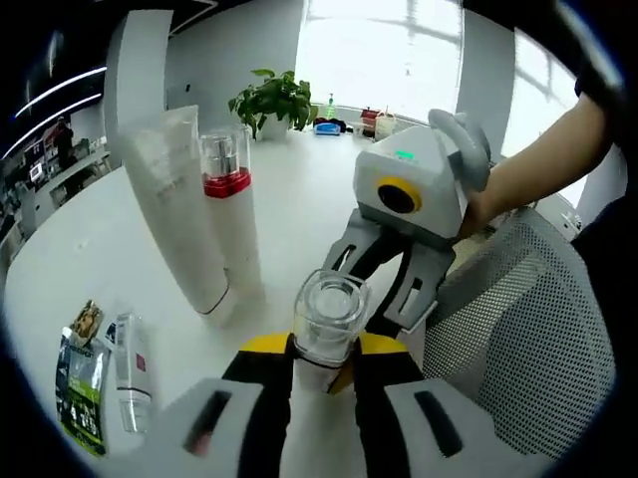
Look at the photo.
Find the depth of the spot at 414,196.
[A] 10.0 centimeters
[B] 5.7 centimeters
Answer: A
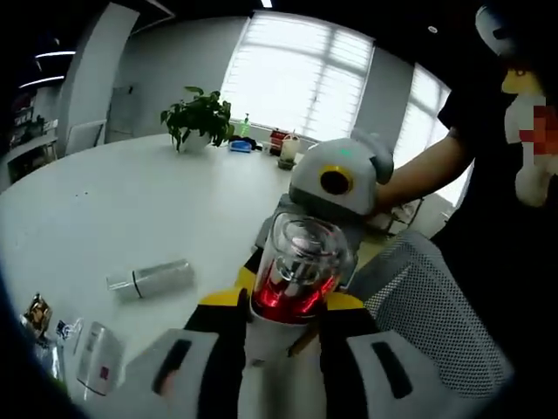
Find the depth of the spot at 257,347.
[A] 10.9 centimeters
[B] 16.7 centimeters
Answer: A
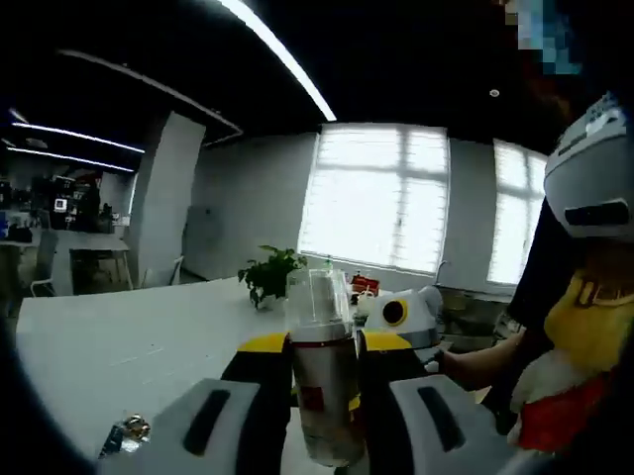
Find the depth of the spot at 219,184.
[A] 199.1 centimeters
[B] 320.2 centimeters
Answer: B
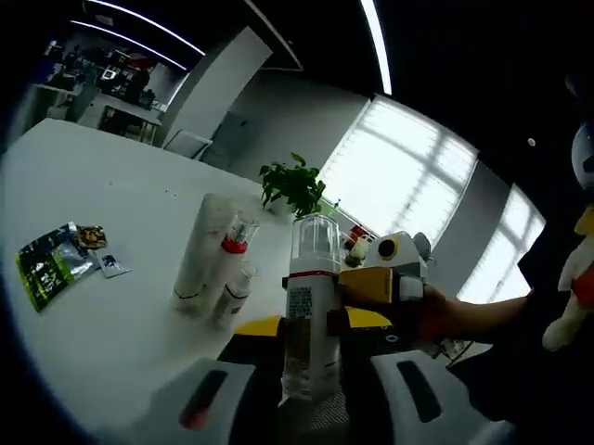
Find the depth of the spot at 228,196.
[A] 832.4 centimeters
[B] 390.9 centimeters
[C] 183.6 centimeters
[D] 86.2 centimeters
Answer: D
